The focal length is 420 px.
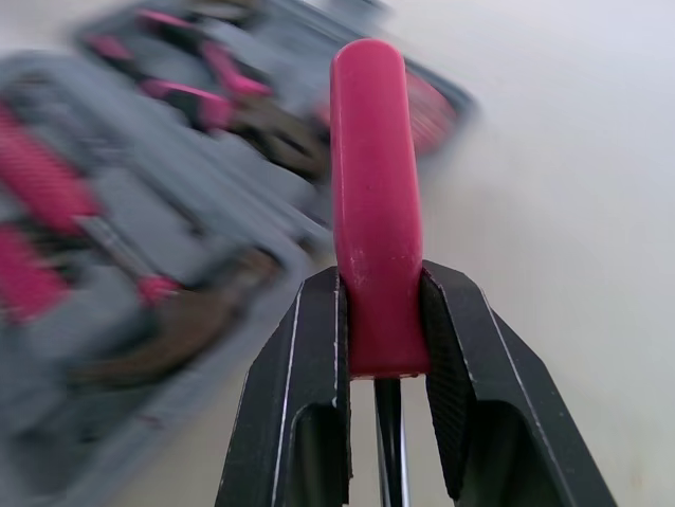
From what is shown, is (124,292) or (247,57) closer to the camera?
(124,292)

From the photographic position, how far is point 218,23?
9.57 inches

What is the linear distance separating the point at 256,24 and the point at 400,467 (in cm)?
25.2

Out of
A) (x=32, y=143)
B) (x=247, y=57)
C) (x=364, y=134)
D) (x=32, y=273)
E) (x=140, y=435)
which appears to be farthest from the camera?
(x=247, y=57)

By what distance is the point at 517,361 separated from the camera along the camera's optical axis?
62mm

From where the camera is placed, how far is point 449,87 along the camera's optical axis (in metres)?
0.223

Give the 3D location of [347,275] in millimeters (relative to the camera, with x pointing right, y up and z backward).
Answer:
(2, -5, -89)

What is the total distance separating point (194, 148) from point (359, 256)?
0.417 feet

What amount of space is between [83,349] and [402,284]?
11.8 cm

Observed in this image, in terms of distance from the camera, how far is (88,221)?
0.546ft

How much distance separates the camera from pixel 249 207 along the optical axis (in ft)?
0.558

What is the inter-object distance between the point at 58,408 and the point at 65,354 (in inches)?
0.70

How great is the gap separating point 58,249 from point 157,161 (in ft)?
0.177

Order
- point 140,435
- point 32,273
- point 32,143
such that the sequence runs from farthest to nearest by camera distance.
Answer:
point 32,143 > point 32,273 > point 140,435

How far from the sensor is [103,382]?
0.134m

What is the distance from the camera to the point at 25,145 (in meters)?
0.182

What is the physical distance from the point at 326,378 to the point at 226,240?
0.385 ft

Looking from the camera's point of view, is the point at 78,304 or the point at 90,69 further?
the point at 90,69

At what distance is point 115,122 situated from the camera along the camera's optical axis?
0.640 feet

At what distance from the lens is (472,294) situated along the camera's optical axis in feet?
0.246

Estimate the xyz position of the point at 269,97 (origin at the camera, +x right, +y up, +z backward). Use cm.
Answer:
(-3.5, 7.9, -21.0)

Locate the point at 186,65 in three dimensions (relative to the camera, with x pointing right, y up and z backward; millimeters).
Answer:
(-81, 101, -221)

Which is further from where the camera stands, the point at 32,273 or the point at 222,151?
the point at 222,151
